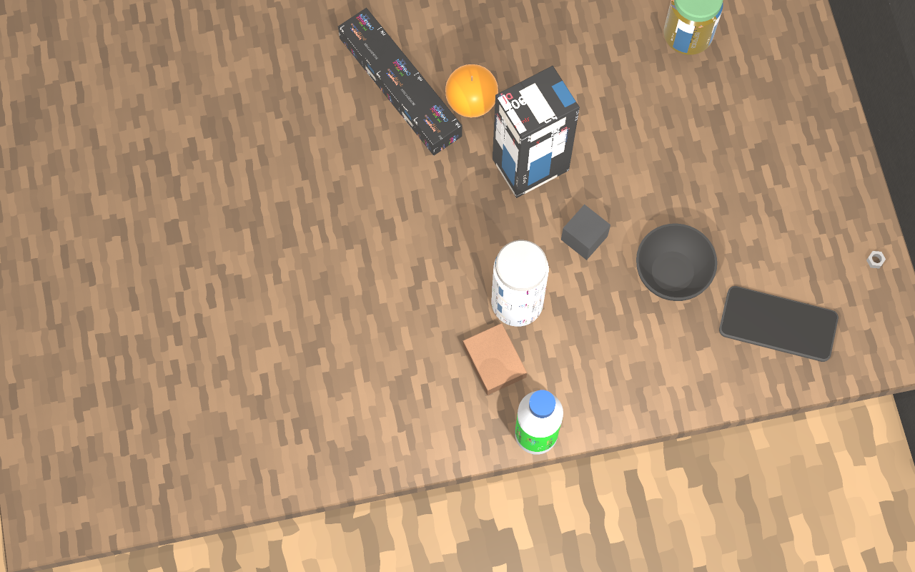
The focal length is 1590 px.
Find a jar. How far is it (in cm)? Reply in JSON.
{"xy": [519, 282], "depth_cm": 185.1}
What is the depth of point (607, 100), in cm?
209.1
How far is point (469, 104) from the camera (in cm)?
203.3
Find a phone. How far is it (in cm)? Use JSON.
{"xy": [778, 323], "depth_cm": 198.5}
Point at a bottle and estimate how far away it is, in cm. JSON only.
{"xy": [538, 422], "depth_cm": 182.3}
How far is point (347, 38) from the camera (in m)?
2.08
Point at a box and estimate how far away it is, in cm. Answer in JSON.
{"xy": [534, 131], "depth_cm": 186.6}
